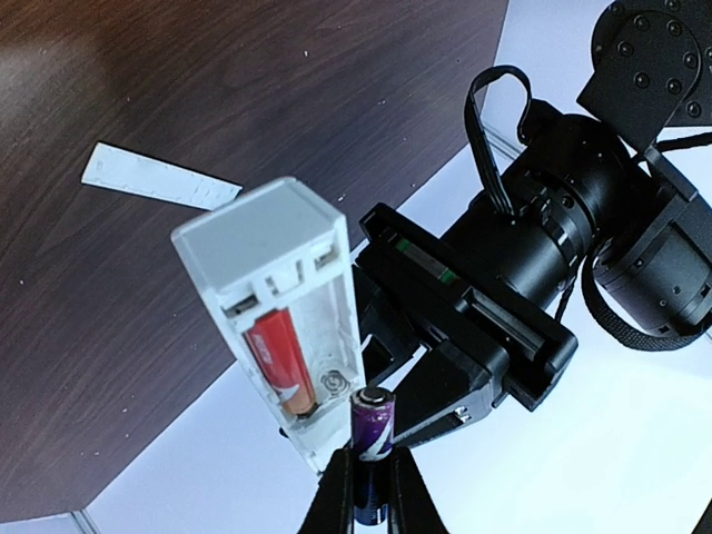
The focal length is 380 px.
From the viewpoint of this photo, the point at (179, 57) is 19.4 centimeters away.
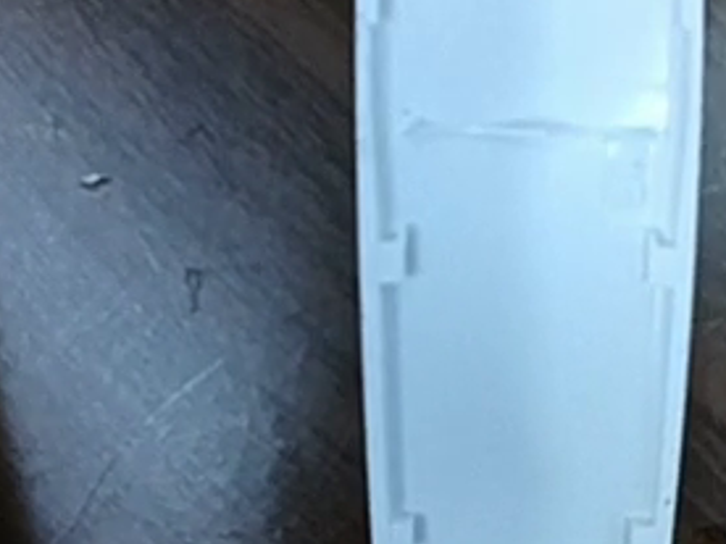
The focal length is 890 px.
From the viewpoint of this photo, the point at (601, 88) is 7.3 centimeters away.
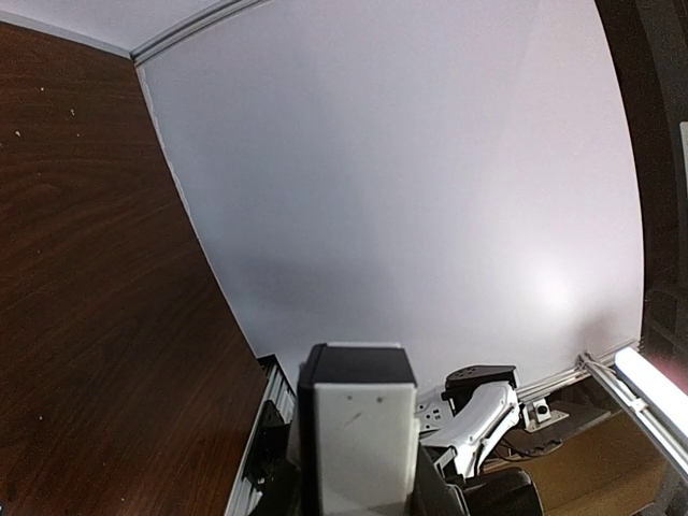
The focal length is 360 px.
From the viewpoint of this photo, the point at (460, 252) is 70.3 centimeters away.
